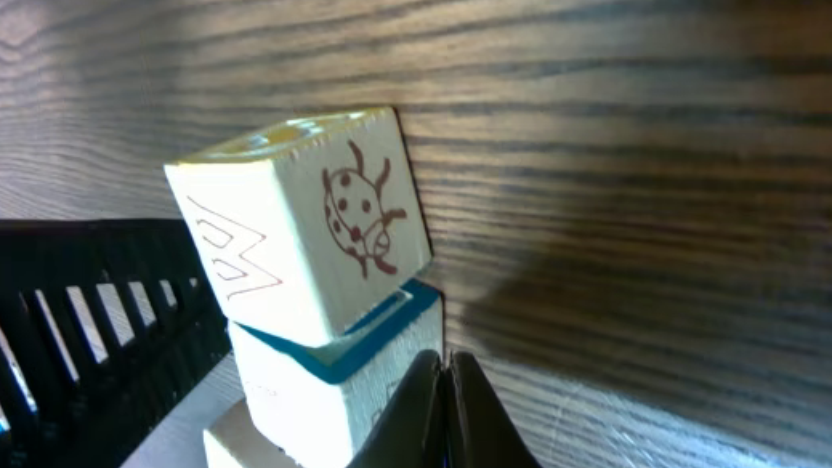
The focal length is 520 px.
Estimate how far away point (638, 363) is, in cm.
8.2
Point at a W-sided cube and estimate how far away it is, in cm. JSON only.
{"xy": [295, 196], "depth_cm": 7.6}
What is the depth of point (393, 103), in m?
0.092
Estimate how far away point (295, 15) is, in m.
0.098
